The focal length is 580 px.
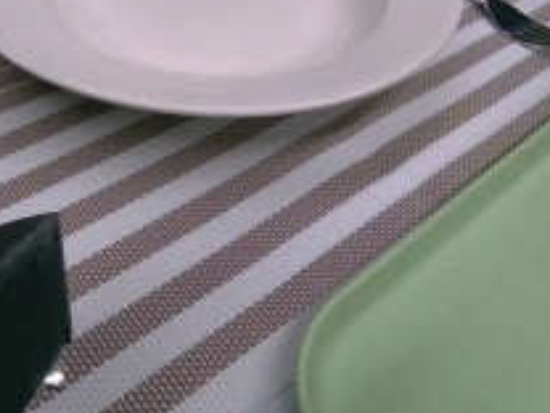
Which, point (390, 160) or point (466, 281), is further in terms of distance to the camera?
point (390, 160)

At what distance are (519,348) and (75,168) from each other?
0.159 m

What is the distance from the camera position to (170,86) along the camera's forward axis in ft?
0.633

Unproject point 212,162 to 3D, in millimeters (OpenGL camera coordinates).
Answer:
(-23, 16, -213)

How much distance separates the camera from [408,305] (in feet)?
0.587

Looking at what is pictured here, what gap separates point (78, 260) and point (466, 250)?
0.418 ft

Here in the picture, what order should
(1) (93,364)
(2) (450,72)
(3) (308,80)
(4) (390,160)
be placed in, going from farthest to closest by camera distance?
(2) (450,72)
(4) (390,160)
(3) (308,80)
(1) (93,364)

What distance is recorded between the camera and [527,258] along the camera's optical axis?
0.637 feet

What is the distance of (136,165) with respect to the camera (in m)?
0.209

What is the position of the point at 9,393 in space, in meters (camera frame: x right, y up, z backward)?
(-0.033, -0.023, -0.072)

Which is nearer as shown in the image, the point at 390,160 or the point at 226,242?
the point at 226,242

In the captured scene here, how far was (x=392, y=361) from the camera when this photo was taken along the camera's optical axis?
16.7cm

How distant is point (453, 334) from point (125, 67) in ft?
0.459

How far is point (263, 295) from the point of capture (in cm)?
17.9

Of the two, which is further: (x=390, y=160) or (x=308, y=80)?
(x=390, y=160)

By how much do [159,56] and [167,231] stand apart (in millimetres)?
86

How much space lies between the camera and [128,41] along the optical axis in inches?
9.60

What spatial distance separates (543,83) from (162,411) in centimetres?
21.9

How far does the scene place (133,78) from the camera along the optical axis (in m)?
0.194

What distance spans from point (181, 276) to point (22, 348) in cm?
10.7

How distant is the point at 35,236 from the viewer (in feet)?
0.256

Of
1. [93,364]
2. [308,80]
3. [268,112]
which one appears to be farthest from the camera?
[308,80]

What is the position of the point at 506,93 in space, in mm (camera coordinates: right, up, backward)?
(104, 51, -255)
